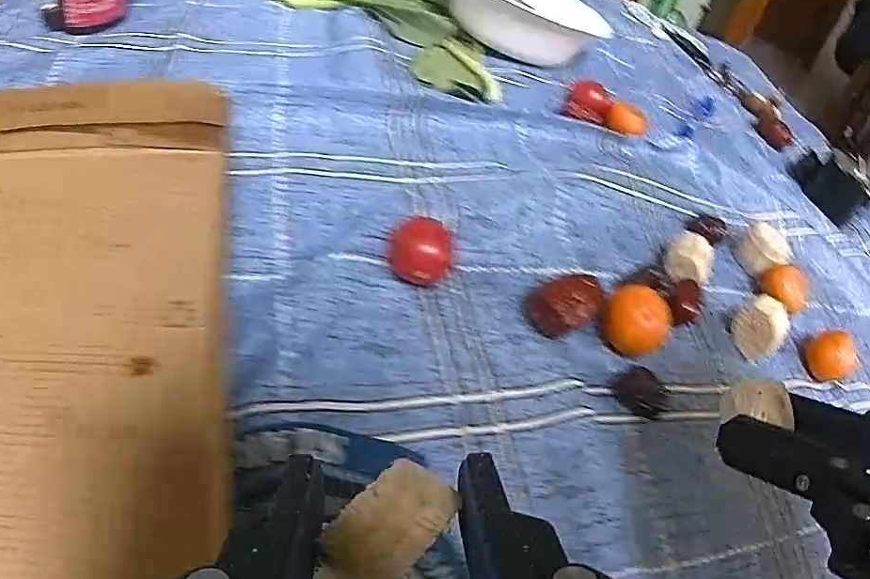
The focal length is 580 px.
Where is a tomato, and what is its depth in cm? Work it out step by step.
Location: (418, 244)
Endpoints: (420, 216), (420, 285)
Size in pixels = 285 − 216 = 69 px
Actual size ≈ 3.1 cm
Distance = focal length × actual size / size in pixels = 580 × 3.1 / 69 = 26.1 cm
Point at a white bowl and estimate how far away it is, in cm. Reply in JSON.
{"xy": [506, 7], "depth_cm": 37.6}
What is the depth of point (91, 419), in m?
0.19
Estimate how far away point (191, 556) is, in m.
0.17
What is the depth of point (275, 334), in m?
0.23
